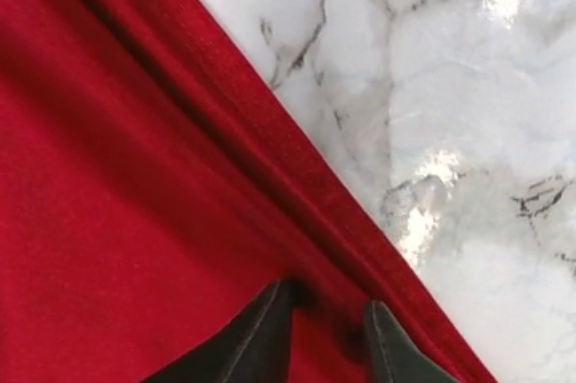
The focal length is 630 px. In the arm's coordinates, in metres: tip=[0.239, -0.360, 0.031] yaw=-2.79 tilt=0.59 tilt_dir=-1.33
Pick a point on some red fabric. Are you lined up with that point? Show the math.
Red fabric: at (71, 180)
Spot straight below the gripper: (319, 300)
Offset right in the image: about -0.058 m
Offset up in the image: about 0.032 m
Image right, in the arm's axes = (cos(yaw), sin(yaw)) = (cos(-2.79), sin(-2.79)) = (-0.939, -0.344)
Image up, in the arm's axes = (-sin(yaw), cos(yaw)) = (0.344, -0.939)
Move = offset right * image right + offset up * image up = -0.058 * (-0.939, -0.344) + 0.032 * (0.344, -0.939) = (0.065, -0.010) m
Target = tip + move = (0.239, -0.360) + (0.065, -0.010) = (0.304, -0.370) m
Distance to move = sqrt(0.065^2 + (-0.010)^2) = 0.066 m
Lined up (within 0.02 m)? 0.066 >= 0.02, so no
